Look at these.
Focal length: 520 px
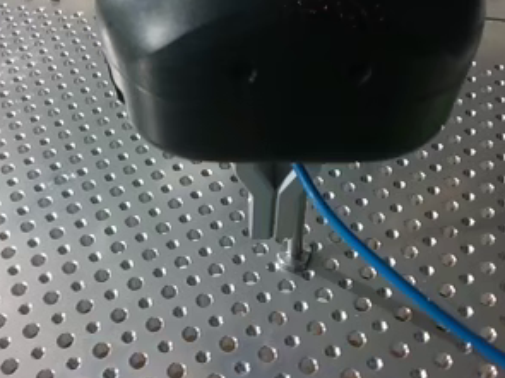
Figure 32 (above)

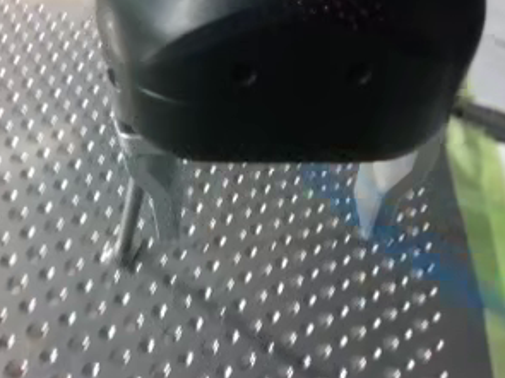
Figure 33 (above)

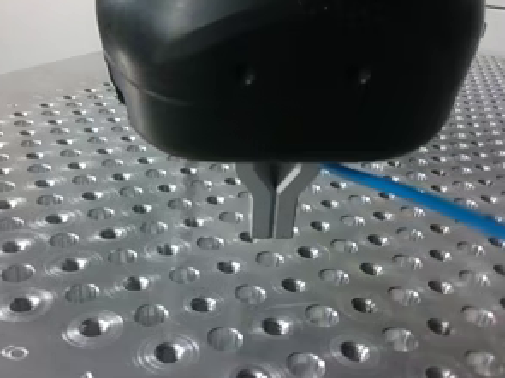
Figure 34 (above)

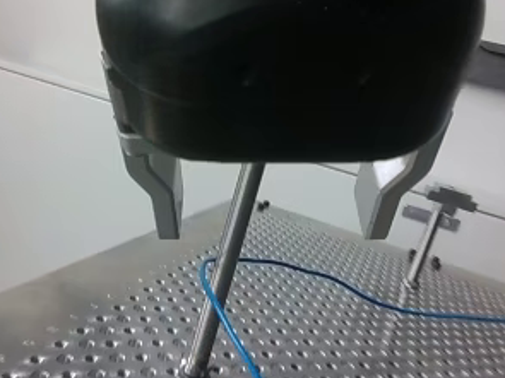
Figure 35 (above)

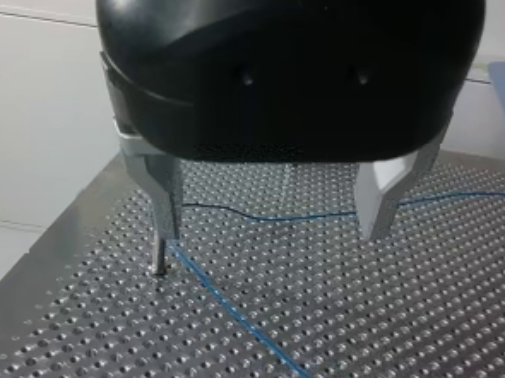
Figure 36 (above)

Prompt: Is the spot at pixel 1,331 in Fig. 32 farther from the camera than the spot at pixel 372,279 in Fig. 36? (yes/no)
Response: no

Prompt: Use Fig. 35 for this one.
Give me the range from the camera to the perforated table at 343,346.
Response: about 378 mm

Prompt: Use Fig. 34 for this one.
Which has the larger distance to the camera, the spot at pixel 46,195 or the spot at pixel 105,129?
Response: the spot at pixel 105,129

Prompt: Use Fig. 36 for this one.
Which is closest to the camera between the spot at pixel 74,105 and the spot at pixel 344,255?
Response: the spot at pixel 344,255

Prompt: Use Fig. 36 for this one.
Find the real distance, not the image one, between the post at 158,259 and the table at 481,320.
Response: about 321 mm

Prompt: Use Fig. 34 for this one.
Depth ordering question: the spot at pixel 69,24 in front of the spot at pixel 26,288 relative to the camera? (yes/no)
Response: no

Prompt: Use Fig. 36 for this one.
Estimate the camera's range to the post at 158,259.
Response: about 500 mm

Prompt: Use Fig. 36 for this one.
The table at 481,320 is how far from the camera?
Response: about 515 mm

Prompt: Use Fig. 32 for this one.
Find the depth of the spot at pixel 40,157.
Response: about 349 mm

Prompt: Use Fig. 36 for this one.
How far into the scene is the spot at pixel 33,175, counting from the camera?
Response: about 1580 mm

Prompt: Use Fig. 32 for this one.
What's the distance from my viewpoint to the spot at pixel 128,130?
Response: about 366 mm

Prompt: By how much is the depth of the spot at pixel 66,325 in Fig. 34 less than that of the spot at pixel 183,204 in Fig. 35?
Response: 1188 mm

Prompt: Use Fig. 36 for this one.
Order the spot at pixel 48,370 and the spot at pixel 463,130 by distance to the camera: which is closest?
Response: the spot at pixel 48,370

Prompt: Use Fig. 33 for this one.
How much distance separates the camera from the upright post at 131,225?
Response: about 266 mm

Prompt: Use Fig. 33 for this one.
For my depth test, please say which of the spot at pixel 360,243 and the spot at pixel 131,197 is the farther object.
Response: the spot at pixel 360,243

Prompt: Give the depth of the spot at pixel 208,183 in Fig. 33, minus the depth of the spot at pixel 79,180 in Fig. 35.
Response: -1049 mm

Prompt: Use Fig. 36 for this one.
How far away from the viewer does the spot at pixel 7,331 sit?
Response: about 415 mm

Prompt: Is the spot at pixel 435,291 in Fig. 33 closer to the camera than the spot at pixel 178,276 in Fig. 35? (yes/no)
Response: yes

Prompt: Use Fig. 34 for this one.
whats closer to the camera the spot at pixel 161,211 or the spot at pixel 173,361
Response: the spot at pixel 173,361

